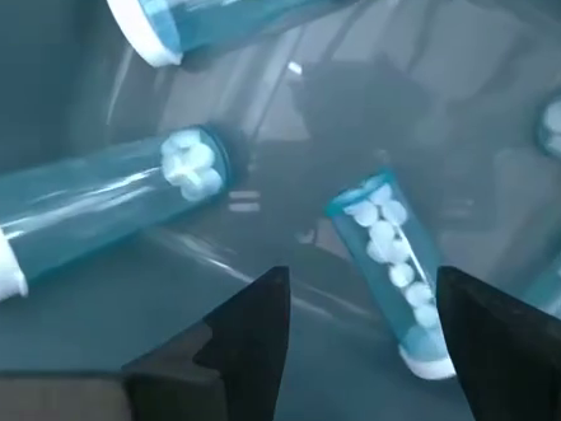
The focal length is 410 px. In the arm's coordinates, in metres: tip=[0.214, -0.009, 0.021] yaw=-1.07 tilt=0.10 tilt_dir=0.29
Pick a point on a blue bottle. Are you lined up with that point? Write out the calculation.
Blue bottle: at (176, 15)
Spot straight below the gripper: (358, 261)
Offset right in the picture: about -0.047 m
Offset up in the picture: about 0.069 m
Picture right, in the arm's axes = (cos(yaw), sin(yaw)) = (cos(-1.07), sin(-1.07)) = (0.480, -0.877)
Picture up, in the arm's axes = (-sin(yaw), cos(yaw)) = (0.877, 0.480)
Move = offset right * picture right + offset up * picture up = -0.047 * (0.480, -0.877) + 0.069 * (0.877, 0.480) = (0.038, 0.074) m
Goal = tip + move = (0.214, -0.009) + (0.038, 0.074) = (0.252, 0.065) m
Distance to move = sqrt(0.038^2 + 0.074^2) = 0.083 m
Lined up (within 0.02 m)? 0.083 >= 0.02, so no
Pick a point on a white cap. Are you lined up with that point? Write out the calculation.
White cap: at (136, 14)
Spot straight below the gripper: (358, 261)
Offset right in the picture: about -0.054 m
Offset up in the picture: about 0.067 m
Picture right, in the arm's axes = (cos(yaw), sin(yaw)) = (cos(-1.07), sin(-1.07)) = (0.480, -0.877)
Picture up, in the arm's axes = (-sin(yaw), cos(yaw)) = (0.877, 0.480)
Move = offset right * picture right + offset up * picture up = -0.054 * (0.480, -0.877) + 0.067 * (0.877, 0.480) = (0.033, 0.080) m
Goal = tip + move = (0.214, -0.009) + (0.033, 0.080) = (0.247, 0.071) m
Distance to move = sqrt(0.033^2 + 0.080^2) = 0.087 m
Lined up (within 0.02 m)? 0.087 >= 0.02, so no
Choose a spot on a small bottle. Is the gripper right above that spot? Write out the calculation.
Small bottle: at (384, 237)
Spot straight below the gripper: (358, 261)
Offset right in the picture: about 0.007 m
Offset up in the picture: about 0.007 m
Picture right, in the arm's axes = (cos(yaw), sin(yaw)) = (cos(-1.07), sin(-1.07)) = (0.480, -0.877)
Picture up, in the arm's axes = (-sin(yaw), cos(yaw)) = (0.877, 0.480)
Move = offset right * picture right + offset up * picture up = 0.007 * (0.480, -0.877) + 0.007 * (0.877, 0.480) = (0.009, -0.003) m
Goal = tip + move = (0.214, -0.009) + (0.009, -0.003) = (0.223, -0.012) m
Distance to move = sqrt(0.009^2 + (-0.003)^2) = 0.009 m
Lined up (within 0.02 m)? 0.009 < 0.02, so yes
